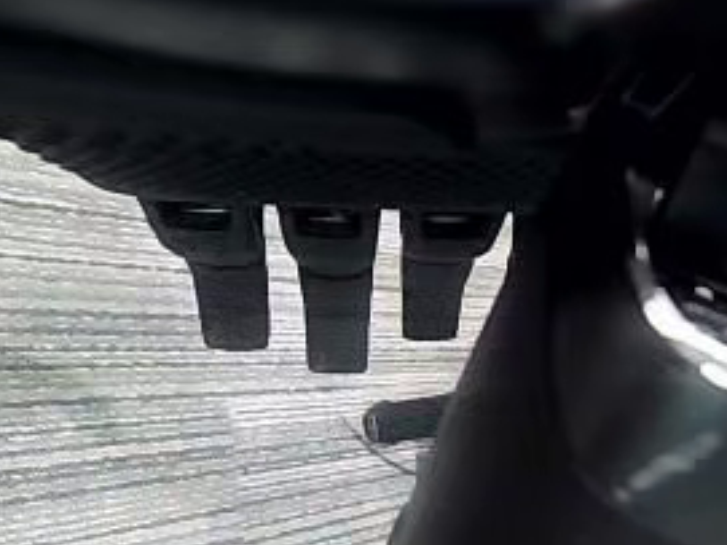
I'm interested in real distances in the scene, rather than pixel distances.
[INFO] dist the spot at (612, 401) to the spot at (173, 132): 4.0 cm
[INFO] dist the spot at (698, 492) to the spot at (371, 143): 3.7 cm
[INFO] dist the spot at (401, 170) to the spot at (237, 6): 2.1 cm
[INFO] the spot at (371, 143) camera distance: 6.8 cm
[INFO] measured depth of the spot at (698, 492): 5.4 cm
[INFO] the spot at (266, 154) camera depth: 7.1 cm
